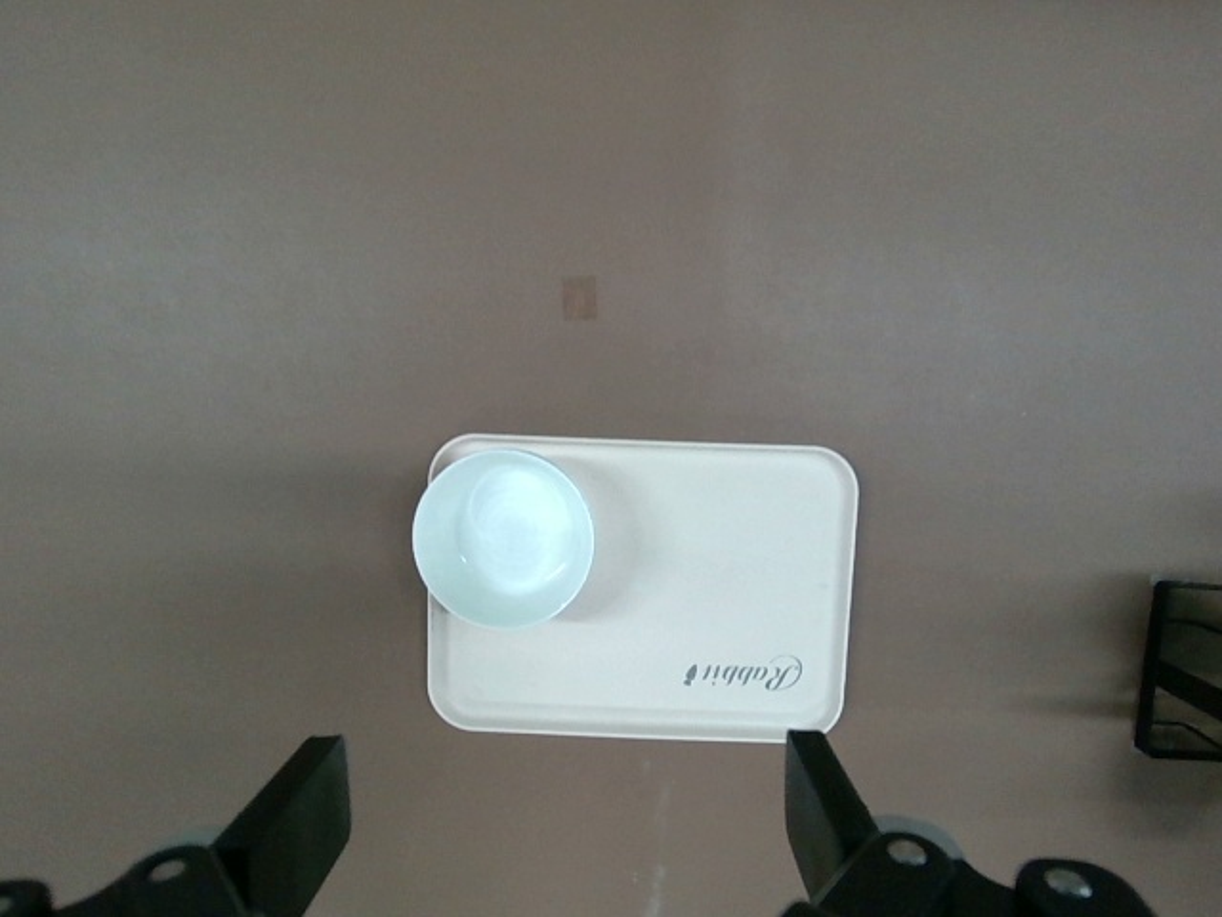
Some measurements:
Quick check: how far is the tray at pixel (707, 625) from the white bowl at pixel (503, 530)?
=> roughly 16.5 cm
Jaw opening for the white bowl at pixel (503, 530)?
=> Somewhere near 11.8 cm.
